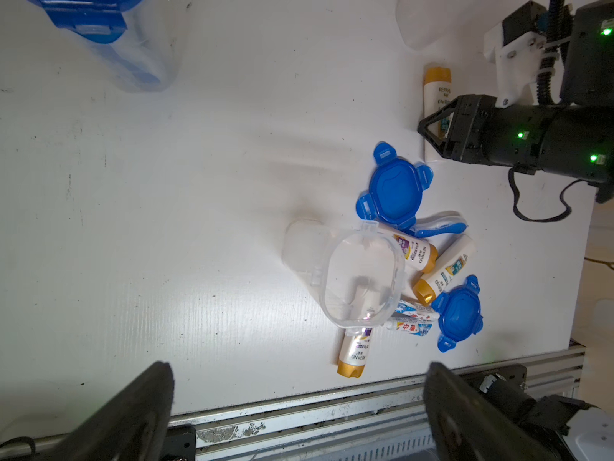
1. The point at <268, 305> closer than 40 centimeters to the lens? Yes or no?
yes
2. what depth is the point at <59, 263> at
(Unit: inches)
9.6 inches from the camera.
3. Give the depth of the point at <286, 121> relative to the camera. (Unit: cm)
I'd say 30.8 centimeters.
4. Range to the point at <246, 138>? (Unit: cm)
It's about 29.4 centimeters away.
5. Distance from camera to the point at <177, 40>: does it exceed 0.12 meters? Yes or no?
yes
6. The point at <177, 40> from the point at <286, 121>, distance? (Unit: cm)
The distance is about 13.4 centimeters.
